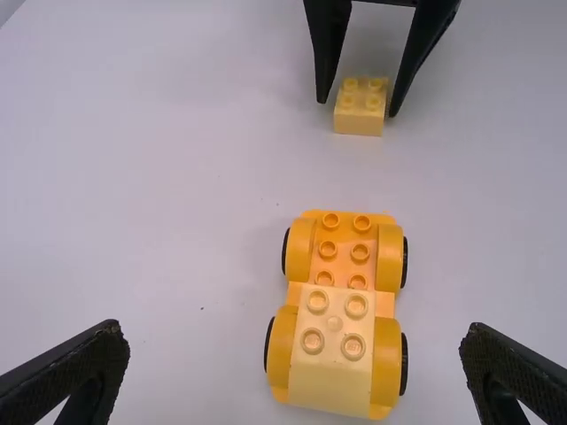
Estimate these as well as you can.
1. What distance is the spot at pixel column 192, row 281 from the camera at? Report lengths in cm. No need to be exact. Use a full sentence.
The camera is separated from the spot at pixel column 192, row 281 by 20 cm.
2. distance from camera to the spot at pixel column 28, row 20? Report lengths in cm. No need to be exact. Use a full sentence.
The z-distance from the camera to the spot at pixel column 28, row 20 is 37 cm.
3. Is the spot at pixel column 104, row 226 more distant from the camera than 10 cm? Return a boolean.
True
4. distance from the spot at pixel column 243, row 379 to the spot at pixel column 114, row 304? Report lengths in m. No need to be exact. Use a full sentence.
The distance from the spot at pixel column 243, row 379 to the spot at pixel column 114, row 304 is 0.09 m.
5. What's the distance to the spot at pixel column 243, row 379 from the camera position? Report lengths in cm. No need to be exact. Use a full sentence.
From where the picture was taken, the spot at pixel column 243, row 379 is about 17 cm away.
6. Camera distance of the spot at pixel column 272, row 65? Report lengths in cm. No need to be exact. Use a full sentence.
Along the camera's viewing axis, the spot at pixel column 272, row 65 is 28 cm out.
